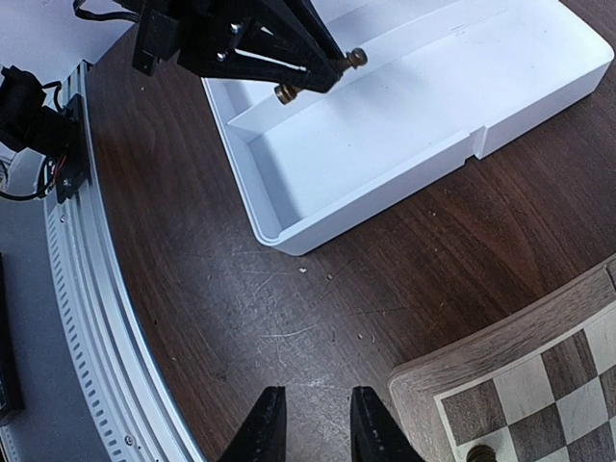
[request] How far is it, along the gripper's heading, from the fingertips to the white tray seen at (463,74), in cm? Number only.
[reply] 17.4
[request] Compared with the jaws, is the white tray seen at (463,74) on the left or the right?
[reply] right
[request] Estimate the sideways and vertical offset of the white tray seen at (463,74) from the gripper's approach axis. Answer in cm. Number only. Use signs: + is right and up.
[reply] [11.0, 10.9]
